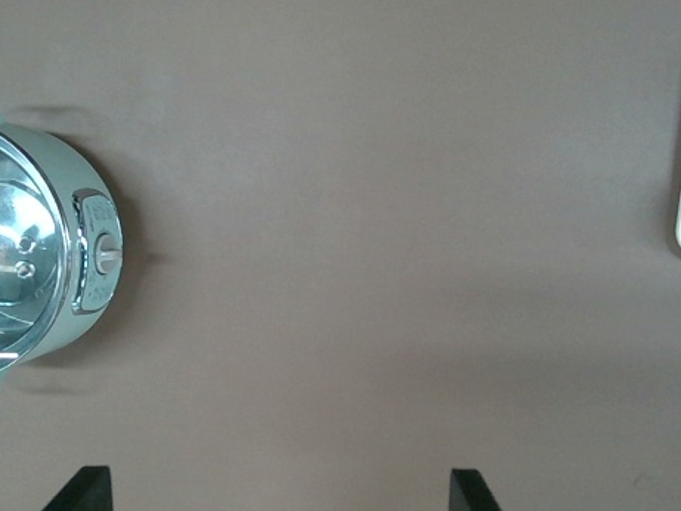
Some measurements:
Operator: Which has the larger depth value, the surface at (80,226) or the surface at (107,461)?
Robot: The surface at (107,461)
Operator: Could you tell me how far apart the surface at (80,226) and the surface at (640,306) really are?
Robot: About 22.7 in
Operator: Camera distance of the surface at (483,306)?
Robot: About 24.7 in
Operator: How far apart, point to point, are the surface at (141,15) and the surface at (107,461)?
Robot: About 19.8 in
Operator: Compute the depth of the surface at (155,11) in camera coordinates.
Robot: About 24.0 in
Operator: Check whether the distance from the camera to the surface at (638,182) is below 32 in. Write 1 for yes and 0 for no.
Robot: 1
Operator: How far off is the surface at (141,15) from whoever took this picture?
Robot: About 24.0 in
